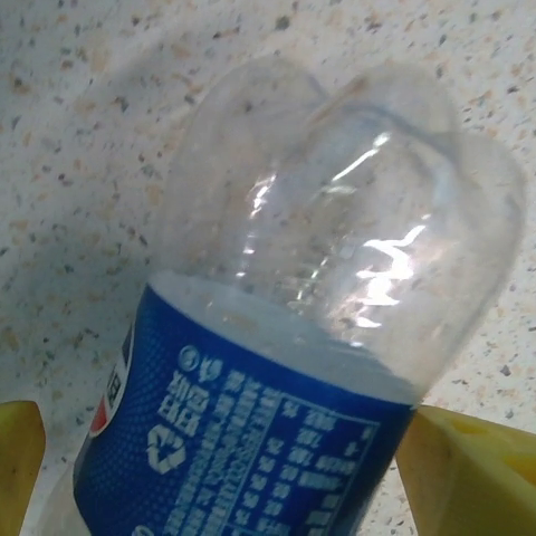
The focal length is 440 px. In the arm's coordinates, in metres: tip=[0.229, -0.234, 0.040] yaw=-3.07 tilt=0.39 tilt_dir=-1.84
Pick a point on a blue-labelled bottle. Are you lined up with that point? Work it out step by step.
Blue-labelled bottle: pixel (267, 436)
Where the gripper would land: (218, 427)
Error right in the picture ≈ 0.003 m
Error up in the picture ≈ 0.014 m, ignoring height (the point only appears below the landing spot because of the viewpoint)
Picture right, in the arm's axes = (cos(yaw), sin(yaw)) = (cos(-3.07), sin(-3.07)) = (-0.997, -0.072)
Picture up, in the arm's axes = (-sin(yaw), cos(yaw)) = (0.072, -0.997)
Move = error right * picture right + error up * picture up = 0.003 * (-0.997, -0.072) + 0.014 * (0.072, -0.997) = (-0.002, -0.014) m
Target = tip + move = (0.229, -0.234) + (-0.002, -0.014) = (0.227, -0.248) m
Length of the move = sqrt((-0.002)^2 + (-0.014)^2) = 0.014 m
Lined up (within 0.02 m)? 0.014 < 0.02, so yes
